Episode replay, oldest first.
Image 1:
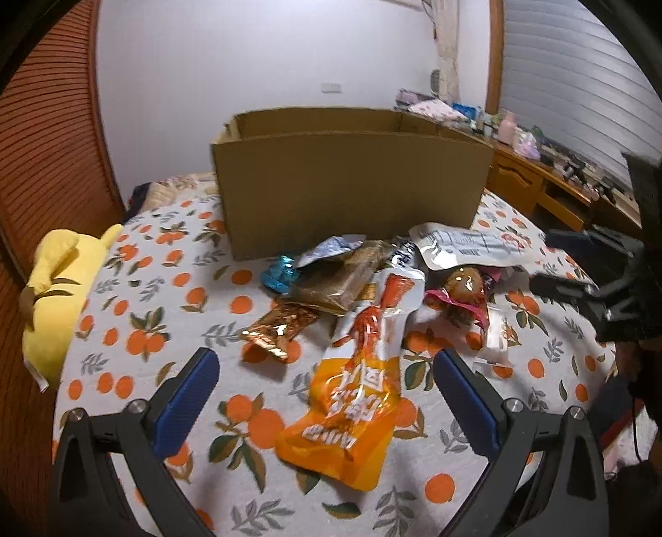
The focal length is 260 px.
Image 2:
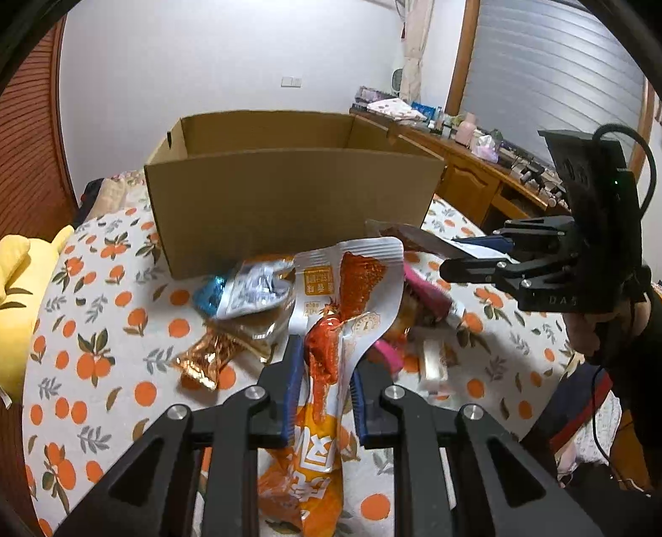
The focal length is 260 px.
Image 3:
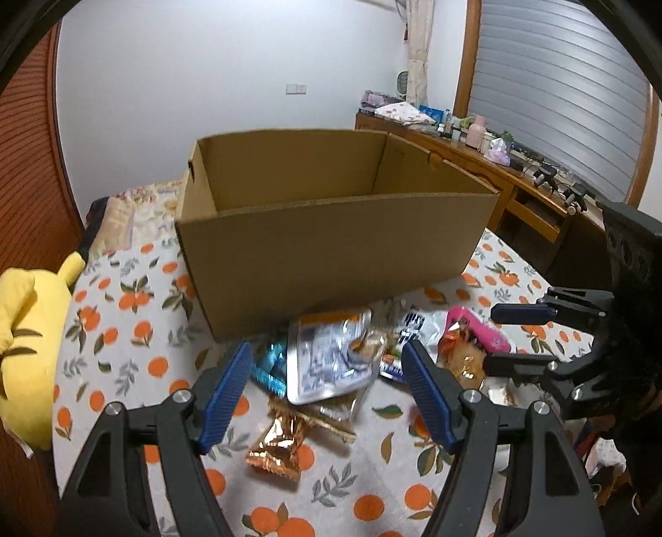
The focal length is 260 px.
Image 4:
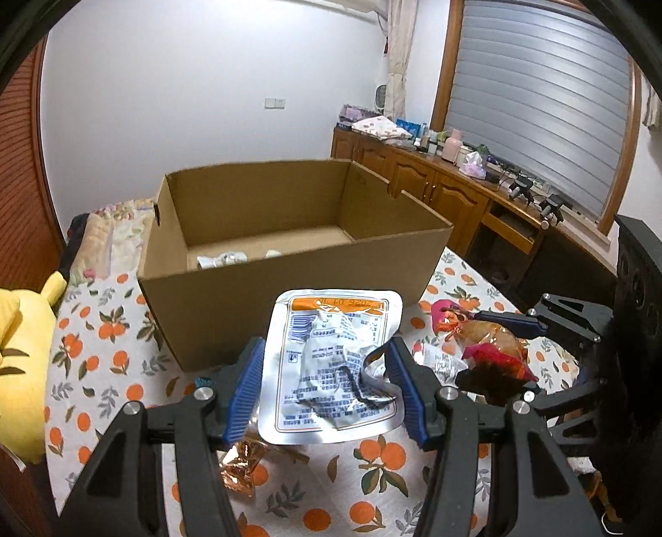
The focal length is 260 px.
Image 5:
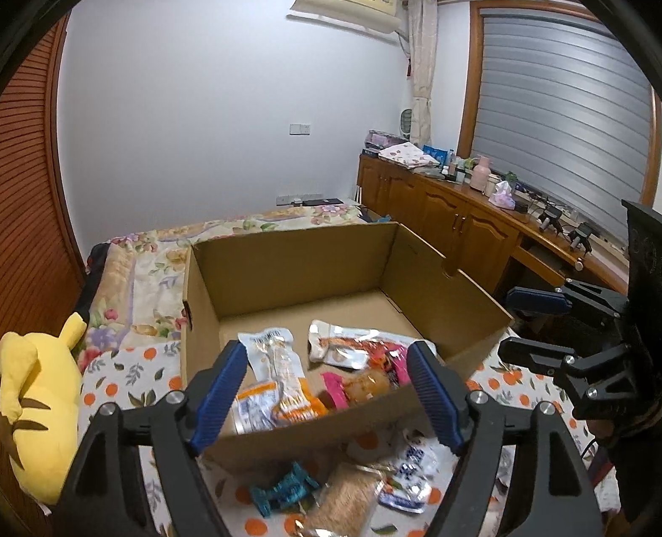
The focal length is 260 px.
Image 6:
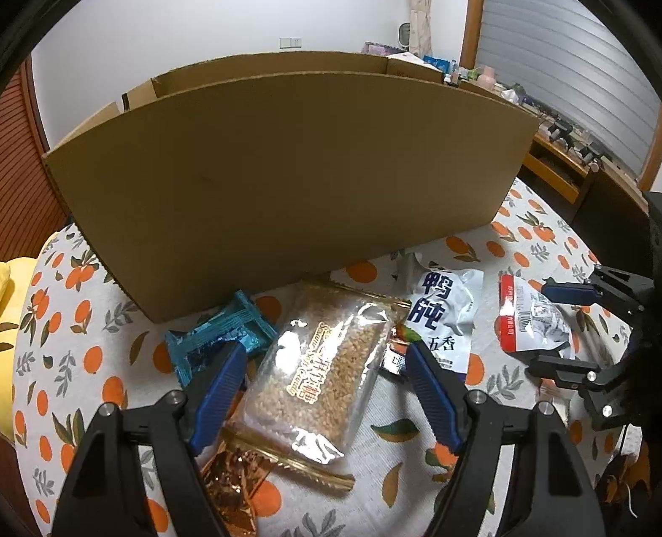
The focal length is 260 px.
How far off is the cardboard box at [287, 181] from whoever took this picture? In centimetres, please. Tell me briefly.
Roughly 10.3 centimetres from the viewpoint.
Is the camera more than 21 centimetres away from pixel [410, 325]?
No
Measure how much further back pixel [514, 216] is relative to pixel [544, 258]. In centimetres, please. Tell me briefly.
I'd say 4.1 centimetres.
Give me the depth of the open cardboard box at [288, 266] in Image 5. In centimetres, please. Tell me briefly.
About 35.0 centimetres from the camera.
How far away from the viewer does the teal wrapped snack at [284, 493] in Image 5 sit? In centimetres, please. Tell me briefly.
15.7 centimetres.
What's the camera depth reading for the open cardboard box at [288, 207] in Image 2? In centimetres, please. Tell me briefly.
I'd estimate 22.7 centimetres.
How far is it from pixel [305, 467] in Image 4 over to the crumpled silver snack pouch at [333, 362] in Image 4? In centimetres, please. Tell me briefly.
Estimated: 13.3 centimetres.
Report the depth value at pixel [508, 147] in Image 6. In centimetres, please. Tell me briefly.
14.2 centimetres or so.
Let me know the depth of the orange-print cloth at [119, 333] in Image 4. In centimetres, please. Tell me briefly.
The orange-print cloth at [119, 333] in Image 4 sits about 21.9 centimetres away.
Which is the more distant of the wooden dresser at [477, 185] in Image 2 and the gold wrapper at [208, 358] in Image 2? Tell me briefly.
The wooden dresser.
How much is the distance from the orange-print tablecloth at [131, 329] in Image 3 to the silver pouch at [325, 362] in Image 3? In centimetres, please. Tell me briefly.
Close to 19.5 centimetres.
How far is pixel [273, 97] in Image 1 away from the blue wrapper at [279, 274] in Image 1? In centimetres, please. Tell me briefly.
Estimated: 200.3 centimetres.
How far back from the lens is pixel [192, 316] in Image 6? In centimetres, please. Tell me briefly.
Roughly 14.2 centimetres from the viewpoint.
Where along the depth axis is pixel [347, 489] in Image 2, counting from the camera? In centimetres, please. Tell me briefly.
That's 11.9 centimetres.
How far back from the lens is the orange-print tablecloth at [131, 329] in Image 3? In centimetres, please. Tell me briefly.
Around 19.5 centimetres.
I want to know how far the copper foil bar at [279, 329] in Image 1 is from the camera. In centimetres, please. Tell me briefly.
17.3 centimetres.
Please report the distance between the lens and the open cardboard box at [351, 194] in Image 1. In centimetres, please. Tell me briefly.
Around 23.7 centimetres.
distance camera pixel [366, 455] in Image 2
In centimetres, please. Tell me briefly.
Its depth is about 14.0 centimetres.
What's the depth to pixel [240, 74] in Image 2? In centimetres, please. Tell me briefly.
Roughly 144.8 centimetres from the viewpoint.
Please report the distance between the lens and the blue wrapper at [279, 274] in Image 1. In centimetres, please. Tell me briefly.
Around 21.9 centimetres.
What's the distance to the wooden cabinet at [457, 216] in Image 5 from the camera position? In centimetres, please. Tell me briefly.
The camera is 141.7 centimetres from the wooden cabinet at [457, 216] in Image 5.
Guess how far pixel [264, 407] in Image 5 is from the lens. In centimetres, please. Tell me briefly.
Looks like 22.4 centimetres.
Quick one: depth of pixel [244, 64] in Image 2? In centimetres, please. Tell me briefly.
Pixel [244, 64] in Image 2 sits about 140.8 centimetres away.
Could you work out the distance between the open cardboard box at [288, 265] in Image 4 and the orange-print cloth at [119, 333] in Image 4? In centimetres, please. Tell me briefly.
23.0 centimetres or so.
